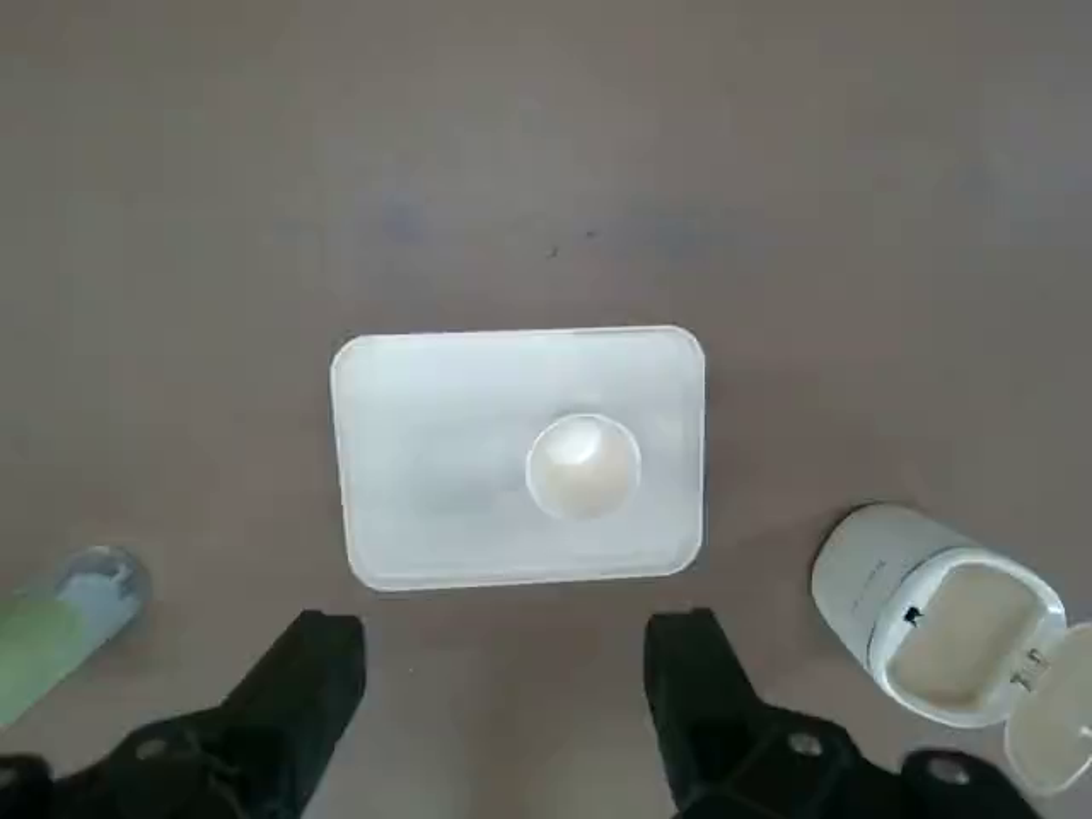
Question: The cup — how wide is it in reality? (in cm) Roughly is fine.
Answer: 10 cm

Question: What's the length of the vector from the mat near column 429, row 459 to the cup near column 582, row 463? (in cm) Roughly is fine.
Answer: 13 cm

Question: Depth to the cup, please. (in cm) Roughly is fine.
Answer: 56 cm

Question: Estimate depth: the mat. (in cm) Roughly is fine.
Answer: 55 cm

